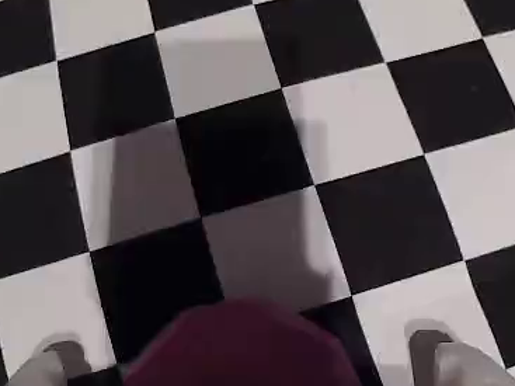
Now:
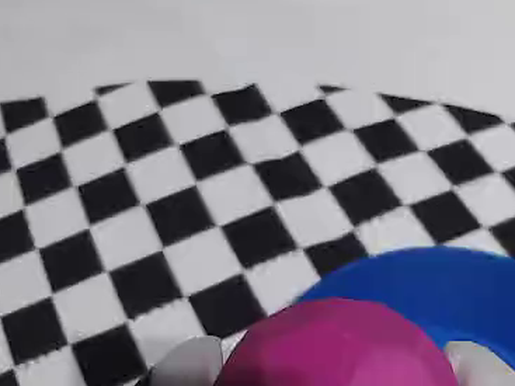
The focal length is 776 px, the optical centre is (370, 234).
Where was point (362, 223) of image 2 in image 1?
out of view
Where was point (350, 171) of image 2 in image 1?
out of view
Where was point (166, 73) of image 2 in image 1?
out of view
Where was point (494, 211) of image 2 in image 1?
out of view
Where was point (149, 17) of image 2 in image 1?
out of view
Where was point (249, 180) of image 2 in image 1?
out of view
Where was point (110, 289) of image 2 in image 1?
out of view
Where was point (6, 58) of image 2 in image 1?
out of view
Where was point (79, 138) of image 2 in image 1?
out of view
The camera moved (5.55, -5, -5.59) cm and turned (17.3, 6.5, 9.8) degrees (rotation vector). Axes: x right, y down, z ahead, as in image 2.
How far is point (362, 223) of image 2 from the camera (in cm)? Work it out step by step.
Match in image 1: out of view, so can't triangulate
Estimated depth: about 25.8 cm
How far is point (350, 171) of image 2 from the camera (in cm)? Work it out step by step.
Match in image 1: out of view, so can't triangulate
Estimated depth: about 27.2 cm
